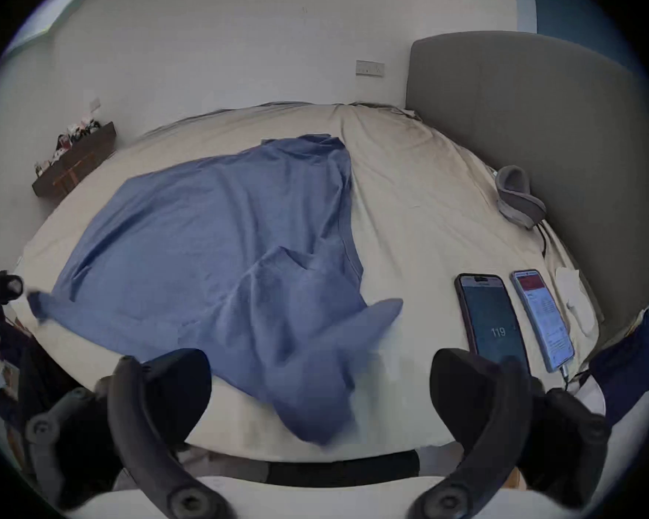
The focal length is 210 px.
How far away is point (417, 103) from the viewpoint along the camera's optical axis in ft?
2.920

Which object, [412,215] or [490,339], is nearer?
[490,339]

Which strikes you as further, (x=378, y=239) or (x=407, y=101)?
(x=407, y=101)

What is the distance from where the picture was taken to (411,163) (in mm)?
500

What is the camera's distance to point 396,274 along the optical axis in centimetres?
24.5

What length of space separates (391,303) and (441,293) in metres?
0.070

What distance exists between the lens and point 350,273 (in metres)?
0.238

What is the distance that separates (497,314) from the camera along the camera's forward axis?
0.589 feet

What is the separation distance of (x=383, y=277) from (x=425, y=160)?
0.469 m

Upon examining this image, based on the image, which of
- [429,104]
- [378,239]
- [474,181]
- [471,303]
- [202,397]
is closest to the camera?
[202,397]

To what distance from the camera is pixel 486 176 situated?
0.447 m

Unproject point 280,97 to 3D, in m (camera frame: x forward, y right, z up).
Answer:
(1.035, -0.272, 1.010)

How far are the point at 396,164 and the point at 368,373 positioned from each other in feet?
1.637

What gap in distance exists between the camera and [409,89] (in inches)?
36.67

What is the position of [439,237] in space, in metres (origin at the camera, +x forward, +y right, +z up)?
(0.290, 0.175, 0.032)

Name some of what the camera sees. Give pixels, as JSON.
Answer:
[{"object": "grey headboard", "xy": [541, 124]}, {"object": "shirt", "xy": [214, 240]}]

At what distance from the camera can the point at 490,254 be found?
254mm

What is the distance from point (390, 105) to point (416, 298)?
1.388 metres
